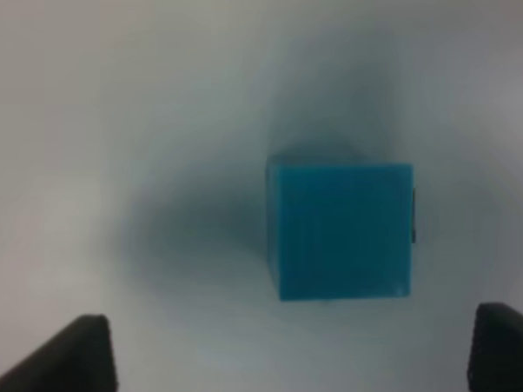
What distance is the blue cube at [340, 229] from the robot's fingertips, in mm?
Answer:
About 42 mm.
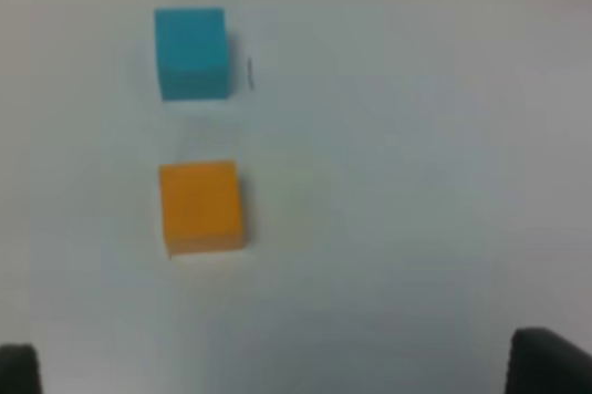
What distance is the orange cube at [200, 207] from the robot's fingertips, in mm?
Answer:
About 224 mm.
